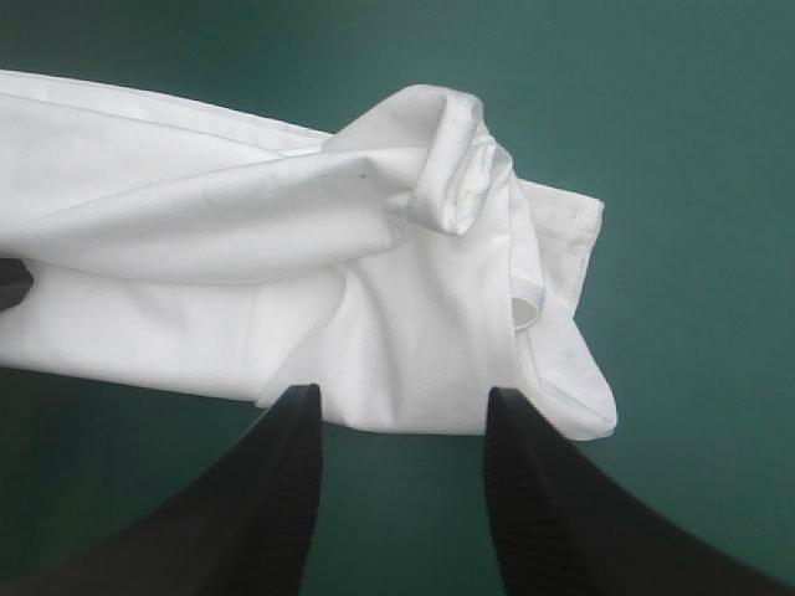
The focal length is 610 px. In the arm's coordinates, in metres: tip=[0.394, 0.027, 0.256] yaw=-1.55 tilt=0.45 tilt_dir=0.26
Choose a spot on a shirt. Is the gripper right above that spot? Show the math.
Shirt: pixel (447, 149)
Spot straight below the gripper: (434, 372)
Offset right in the image ≈ 0.005 m
Offset up in the image ≈ 0.083 m
Image right, in the arm's axes = (cos(yaw), sin(yaw)) = (cos(-1.55), sin(-1.55)) = (0.021, -1.000)
Image up, in the arm's axes = (-sin(yaw), cos(yaw)) = (1.000, 0.021)
Move = offset right · image right + offset up · image up = 0.005 · (0.021, -1.000) + 0.083 · (1.000, 0.021) = (0.083, -0.003) m
New position = tip + move = (0.394, 0.027) + (0.083, -0.003) = (0.477, 0.024) m
Length of the move = √(0.083² + (-0.003)²) = 0.083 m
Lined up (within 0.02 m)? 0.083 ≥ 0.02, so no
